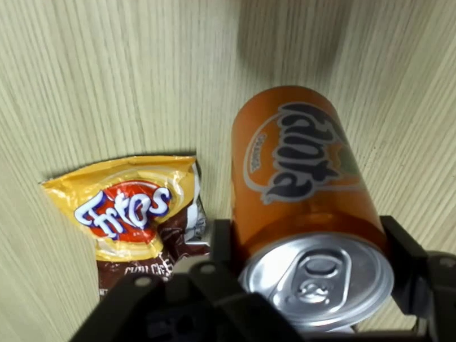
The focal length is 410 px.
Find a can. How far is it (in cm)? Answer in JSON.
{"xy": [310, 237], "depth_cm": 13.4}
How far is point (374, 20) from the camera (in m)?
0.23
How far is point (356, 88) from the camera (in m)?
0.26
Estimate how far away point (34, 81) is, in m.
0.26
